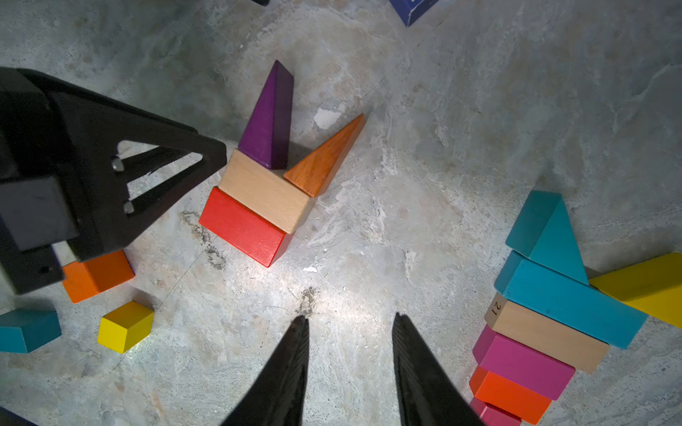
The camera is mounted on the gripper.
Q1. If this image were projected onto a thin translucent screen, which side of the red block at (x=228, y=219) would the brown block at (x=512, y=320) seem to be on, right or left, to someone standing beside the projector?
A1. right

Q2. Would shifting the red block at (x=228, y=219) a little to the right in the picture bring it closer to the brown block at (x=512, y=320) there?
A2. yes

Q3. Were the photo printed and hung upside down on a wall, which of the beige block at (x=252, y=184) or the brown block at (x=512, y=320) would be seen nearer the floor?
A3. the beige block

